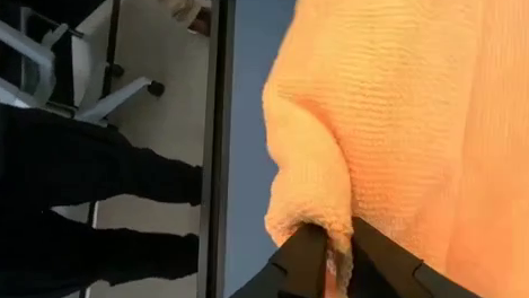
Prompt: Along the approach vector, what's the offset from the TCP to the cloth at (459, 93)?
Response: roughly 3.0 cm

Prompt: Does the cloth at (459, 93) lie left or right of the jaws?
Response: right

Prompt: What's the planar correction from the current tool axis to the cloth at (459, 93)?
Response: right by 4.4 cm, up by 3.6 cm

